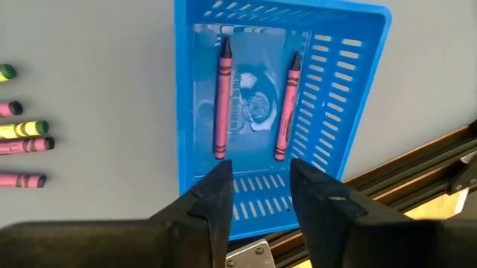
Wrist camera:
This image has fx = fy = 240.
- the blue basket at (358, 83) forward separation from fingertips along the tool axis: 5.3 cm
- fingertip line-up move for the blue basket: Right 6.3 cm, up 3.3 cm
